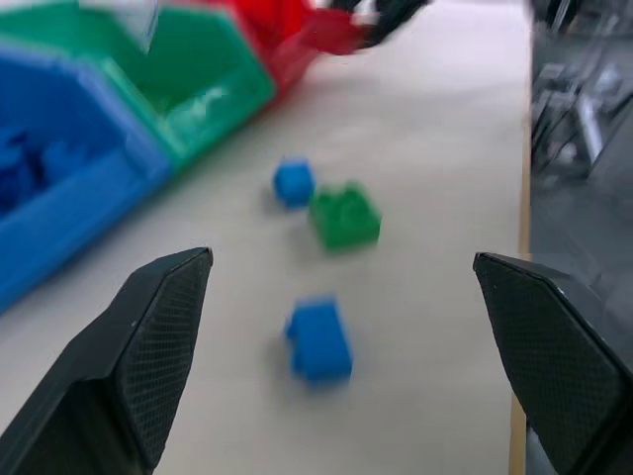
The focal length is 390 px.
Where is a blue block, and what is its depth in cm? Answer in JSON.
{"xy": [321, 351], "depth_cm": 15.7}
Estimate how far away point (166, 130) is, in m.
0.225
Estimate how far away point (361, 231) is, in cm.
21.6
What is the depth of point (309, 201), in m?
0.244
